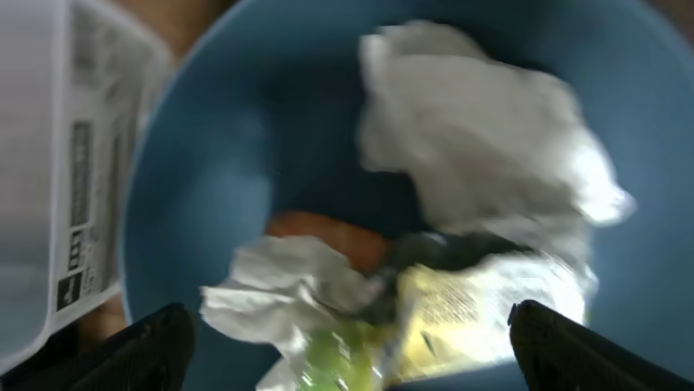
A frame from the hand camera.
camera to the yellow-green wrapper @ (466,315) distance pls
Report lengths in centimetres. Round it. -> 12 cm
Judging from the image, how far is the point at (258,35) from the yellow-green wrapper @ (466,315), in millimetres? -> 114 mm
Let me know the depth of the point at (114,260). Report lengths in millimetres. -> 119 mm
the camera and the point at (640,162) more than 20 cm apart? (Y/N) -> N
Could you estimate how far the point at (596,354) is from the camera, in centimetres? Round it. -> 6 cm
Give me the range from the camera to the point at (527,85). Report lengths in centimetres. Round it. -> 12 cm
